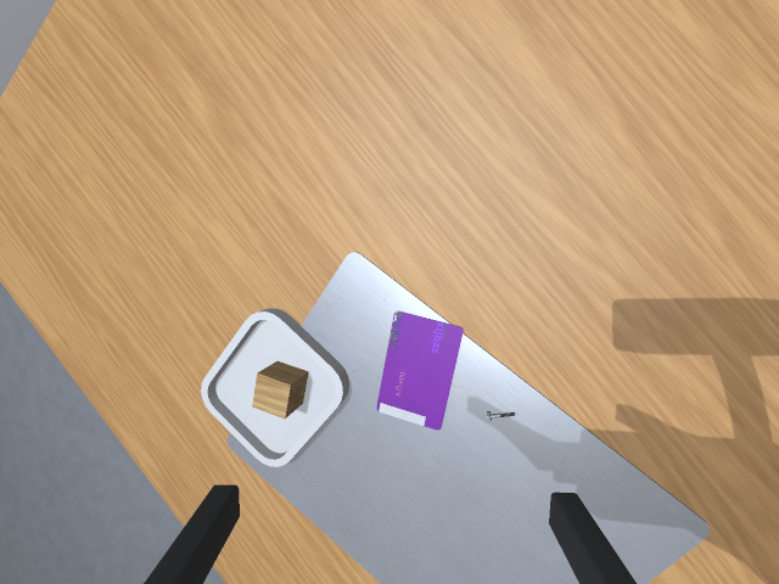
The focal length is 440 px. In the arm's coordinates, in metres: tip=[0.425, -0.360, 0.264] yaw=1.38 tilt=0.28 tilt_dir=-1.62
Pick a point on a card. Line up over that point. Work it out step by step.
Card: at (419, 369)
Going straight down, the gripper lands at: (474, 324)
Gap right in the image ≈ -0.039 m
Gap up in the image ≈ -0.038 m
Image right, in the arm's axes = (cos(yaw), sin(yaw)) = (cos(1.38), sin(1.38)) = (0.190, 0.982)
Image up, in the arm's axes = (-sin(yaw), cos(yaw)) = (-0.982, 0.190)
Move = gap right × image right + gap up × image up = -0.039 × (0.190, 0.982) + (-0.038) × (-0.982, 0.190) = (0.030, -0.046) m
Goal = tip + move = (0.425, -0.360) + (0.030, -0.046) = (0.455, -0.406) m
Length of the move = √(0.030² + (-0.046)²) = 0.055 m
Lined up before the move (within 0.02 m)? 0.055 ≥ 0.02, so no
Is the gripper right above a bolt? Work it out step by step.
Bolt: at (498, 415)
Going straight down, the gripper lands at: (474, 324)
Gap right in the image ≈ 0.022 m
Gap up in the image ≈ -0.065 m
Image right, in the arm's axes = (cos(yaw), sin(yaw)) = (cos(1.38), sin(1.38)) = (0.190, 0.982)
Image up, in the arm's axes = (-sin(yaw), cos(yaw)) = (-0.982, 0.190)
Move = gap right × image right + gap up × image up = 0.022 × (0.190, 0.982) + (-0.065) × (-0.982, 0.190) = (0.068, 0.009) m
Goal = tip + move = (0.425, -0.360) + (0.068, 0.009) = (0.493, -0.351) m
Length of the move = √(0.068² + 0.009²) = 0.069 m
Lined up (within 0.02 m)? 0.069 ≥ 0.02, so no
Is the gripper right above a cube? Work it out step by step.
Cube: at (280, 389)
Going straight down, the gripper lands at: (474, 324)
Gap right in the image ≈ -0.142 m
Gap up in the image ≈ -0.056 m
Image right, in the arm's axes = (cos(yaw), sin(yaw)) = (cos(1.38), sin(1.38)) = (0.190, 0.982)
Image up, in the arm's axes = (-sin(yaw), cos(yaw)) = (-0.982, 0.190)
Move = gap right × image right + gap up × image up = -0.142 × (0.190, 0.982) + (-0.056) × (-0.982, 0.190) = (0.028, -0.150) m
Goal = tip + move = (0.425, -0.360) + (0.028, -0.150) = (0.453, -0.510) m
Length of the move = √(0.028² + (-0.150)²) = 0.153 m
Lined up (within 0.02 m)? 0.153 ≥ 0.02, so no
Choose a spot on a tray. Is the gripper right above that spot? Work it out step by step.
Tray: at (237, 383)
Going straight down, the gripper lands at: (474, 324)
Gap right in the image ≈ -0.202 m
Gap up in the image ≈ -0.071 m
Image right, in the arm's axes = (cos(yaw), sin(yaw)) = (cos(1.38), sin(1.38)) = (0.190, 0.982)
Image up, in the arm's axes = (-sin(yaw), cos(yaw)) = (-0.982, 0.190)
Move = gap right × image right + gap up × image up = -0.202 × (0.190, 0.982) + (-0.071) × (-0.982, 0.190) = (0.031, -0.212) m
Goal = tip + move = (0.425, -0.360) + (0.031, -0.212) = (0.456, -0.572) m
Length of the move = √(0.031² + (-0.212)²) = 0.214 m
Lined up (within 0.02 m)? 0.214 ≥ 0.02, so no
